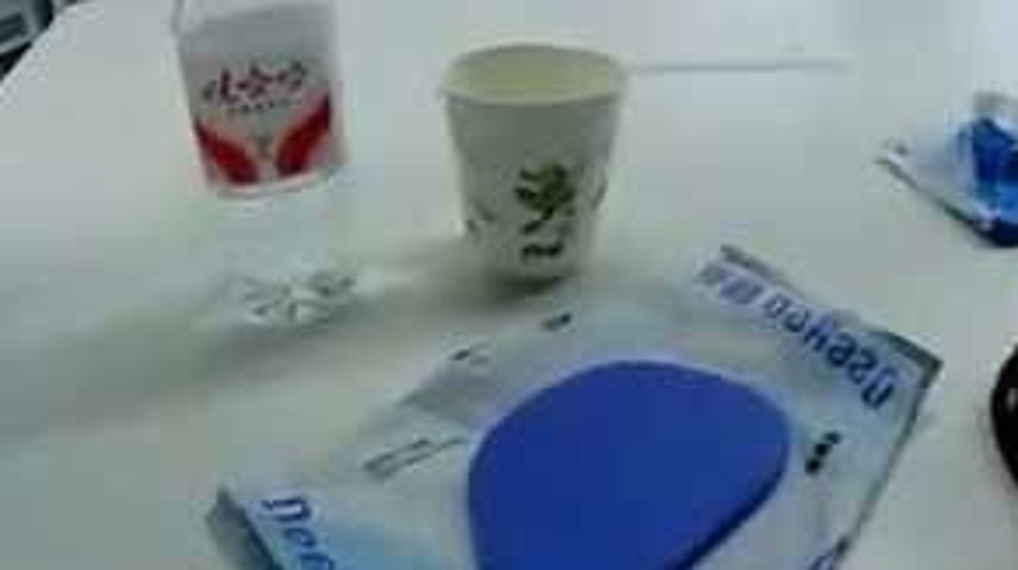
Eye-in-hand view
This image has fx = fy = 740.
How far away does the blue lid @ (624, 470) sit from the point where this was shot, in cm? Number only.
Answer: 21.3
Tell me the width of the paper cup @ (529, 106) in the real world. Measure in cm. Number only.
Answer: 5.7
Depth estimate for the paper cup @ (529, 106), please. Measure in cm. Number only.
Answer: 24.1
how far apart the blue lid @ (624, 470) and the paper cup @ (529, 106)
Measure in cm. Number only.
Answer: 12.4
